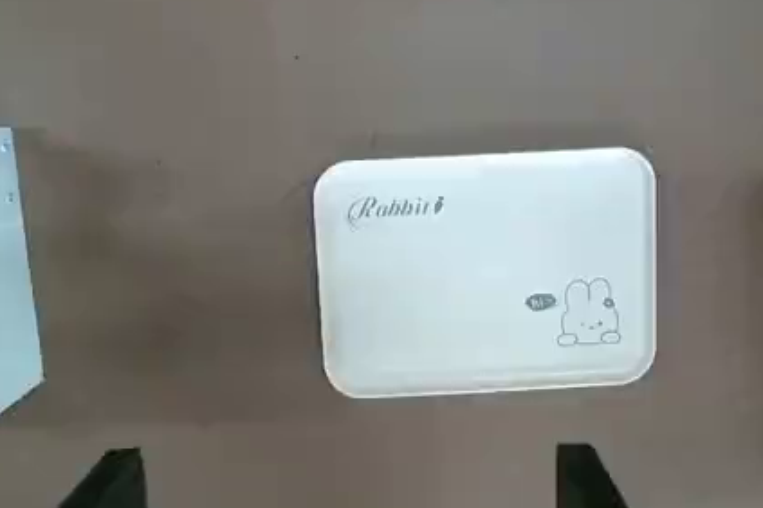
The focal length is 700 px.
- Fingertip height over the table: 481 mm
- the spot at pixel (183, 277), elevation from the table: 0 mm
